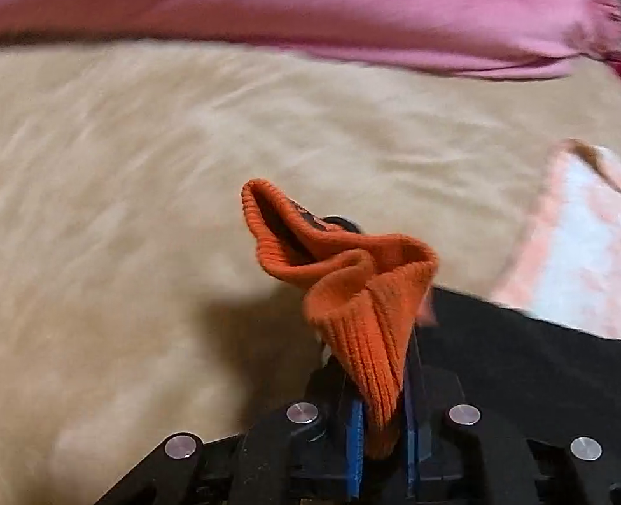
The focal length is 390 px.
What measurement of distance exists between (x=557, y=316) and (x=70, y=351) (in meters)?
0.272

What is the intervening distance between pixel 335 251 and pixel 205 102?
17.8 centimetres

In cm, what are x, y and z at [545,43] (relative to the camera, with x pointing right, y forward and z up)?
(34.6, 45.9, 32.5)

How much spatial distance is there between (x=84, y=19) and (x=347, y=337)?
30.0 centimetres

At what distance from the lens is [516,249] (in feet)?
0.798

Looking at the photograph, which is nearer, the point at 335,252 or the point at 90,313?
the point at 335,252

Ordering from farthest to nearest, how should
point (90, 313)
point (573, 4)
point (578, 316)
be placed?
point (573, 4)
point (578, 316)
point (90, 313)

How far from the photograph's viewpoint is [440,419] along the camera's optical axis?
2.79 inches

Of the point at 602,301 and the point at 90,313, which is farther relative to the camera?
the point at 602,301

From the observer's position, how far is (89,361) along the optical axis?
131mm

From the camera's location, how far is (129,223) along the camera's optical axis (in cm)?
17.1

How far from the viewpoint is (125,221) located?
0.172 meters

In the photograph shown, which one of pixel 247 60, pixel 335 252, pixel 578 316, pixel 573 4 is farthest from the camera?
pixel 573 4

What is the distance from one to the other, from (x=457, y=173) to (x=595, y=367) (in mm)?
171

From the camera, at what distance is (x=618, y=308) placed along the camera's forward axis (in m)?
0.248

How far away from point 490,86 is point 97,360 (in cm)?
48.4

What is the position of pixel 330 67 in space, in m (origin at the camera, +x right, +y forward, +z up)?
(0.012, 0.308, 0.157)

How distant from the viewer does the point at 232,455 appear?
70 mm

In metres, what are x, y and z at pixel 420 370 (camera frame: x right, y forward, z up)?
(0.025, 0.085, -0.028)

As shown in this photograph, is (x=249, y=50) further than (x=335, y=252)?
Yes

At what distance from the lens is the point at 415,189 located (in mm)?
248

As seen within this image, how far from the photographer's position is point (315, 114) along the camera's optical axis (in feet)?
0.860

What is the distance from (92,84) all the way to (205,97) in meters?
0.083
